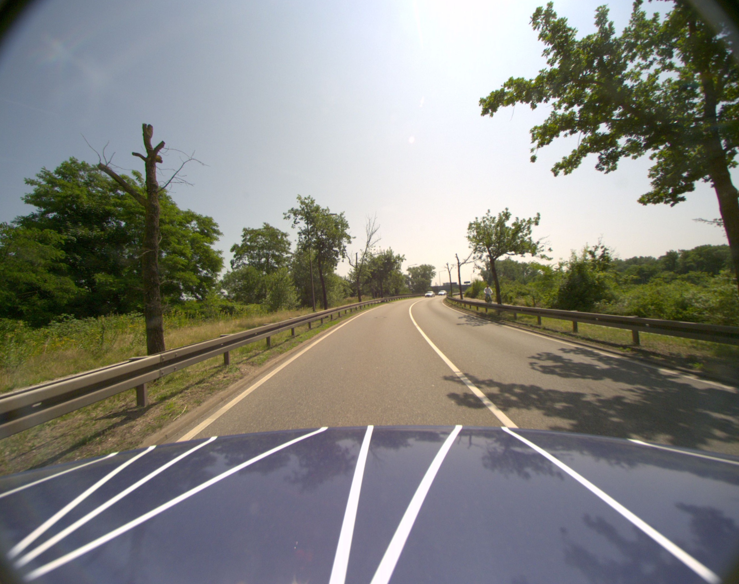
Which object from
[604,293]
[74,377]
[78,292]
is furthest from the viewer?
[78,292]

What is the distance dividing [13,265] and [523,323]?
2526cm

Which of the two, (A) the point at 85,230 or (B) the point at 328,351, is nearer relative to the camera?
(B) the point at 328,351

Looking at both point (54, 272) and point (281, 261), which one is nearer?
point (54, 272)

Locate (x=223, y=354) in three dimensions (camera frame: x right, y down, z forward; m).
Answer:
(-2.79, 1.18, 4.97)

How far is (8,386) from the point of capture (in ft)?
17.4

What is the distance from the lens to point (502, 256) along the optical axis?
15.8 m

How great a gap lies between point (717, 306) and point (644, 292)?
12.6 ft

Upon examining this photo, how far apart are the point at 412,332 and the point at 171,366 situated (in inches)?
340

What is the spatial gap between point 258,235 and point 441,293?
176 feet

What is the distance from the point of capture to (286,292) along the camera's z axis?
26105mm

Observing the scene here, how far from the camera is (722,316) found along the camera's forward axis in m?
7.57

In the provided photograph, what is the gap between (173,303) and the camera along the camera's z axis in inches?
741

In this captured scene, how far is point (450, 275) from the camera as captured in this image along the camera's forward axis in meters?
38.2

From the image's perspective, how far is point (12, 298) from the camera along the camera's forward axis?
40.5ft

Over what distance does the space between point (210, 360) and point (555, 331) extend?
34.6 ft

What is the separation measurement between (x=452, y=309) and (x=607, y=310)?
38.4 feet

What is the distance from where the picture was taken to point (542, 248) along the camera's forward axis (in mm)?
15474

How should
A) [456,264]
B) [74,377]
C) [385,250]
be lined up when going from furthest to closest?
[385,250] > [456,264] > [74,377]

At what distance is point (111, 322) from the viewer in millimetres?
13881

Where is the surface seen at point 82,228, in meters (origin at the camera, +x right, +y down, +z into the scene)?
(-18.02, -4.00, 16.54)

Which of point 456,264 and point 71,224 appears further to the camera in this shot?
point 456,264

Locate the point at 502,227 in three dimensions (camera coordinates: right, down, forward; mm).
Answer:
(7429, -3572, 14596)
